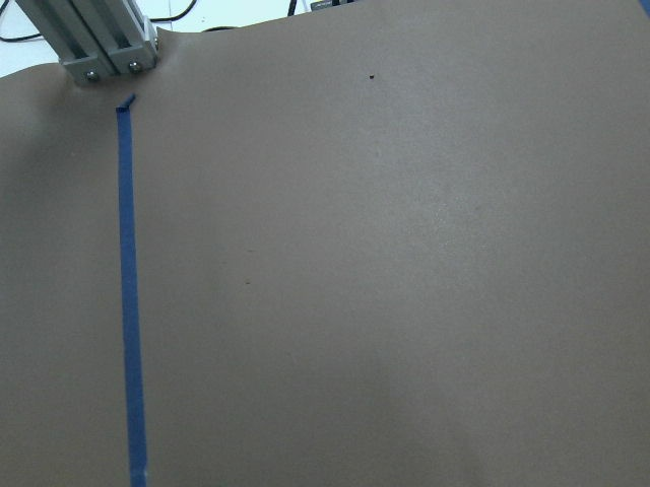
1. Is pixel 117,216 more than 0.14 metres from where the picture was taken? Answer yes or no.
yes
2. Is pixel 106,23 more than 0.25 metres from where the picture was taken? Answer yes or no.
yes
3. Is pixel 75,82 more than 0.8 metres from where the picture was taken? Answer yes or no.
no
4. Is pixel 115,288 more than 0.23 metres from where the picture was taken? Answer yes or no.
yes
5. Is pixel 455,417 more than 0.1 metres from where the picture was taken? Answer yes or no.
yes
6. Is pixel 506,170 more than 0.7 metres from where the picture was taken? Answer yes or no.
no
